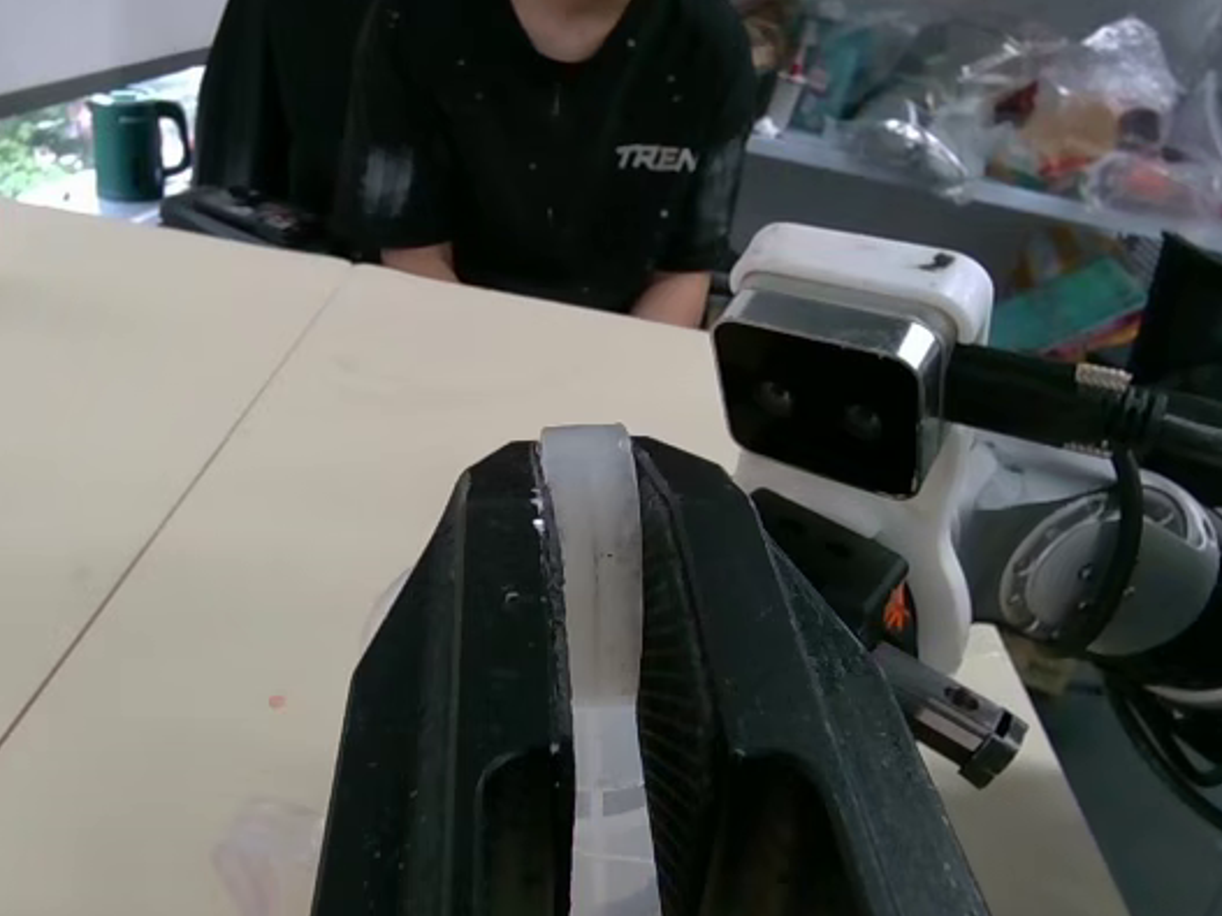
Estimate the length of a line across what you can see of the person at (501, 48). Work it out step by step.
Real size ≈ 41.0 cm
Opposite edges: (363, 25), (756, 92)
Size in the image = √((756 - 363)² + (92 - 25)²) = 399 px
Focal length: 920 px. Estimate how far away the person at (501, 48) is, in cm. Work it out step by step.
Depth = focal length × real size / size in the image = 920 × 41.0 / 399 = 94.5 cm
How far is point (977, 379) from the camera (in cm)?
15.9
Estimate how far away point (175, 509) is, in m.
0.403
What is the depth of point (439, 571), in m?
0.075
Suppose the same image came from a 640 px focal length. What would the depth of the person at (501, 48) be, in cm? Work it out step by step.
Depth = focal length × real size / size in the image = 640 × 41.0 / 399 = 65.8 cm
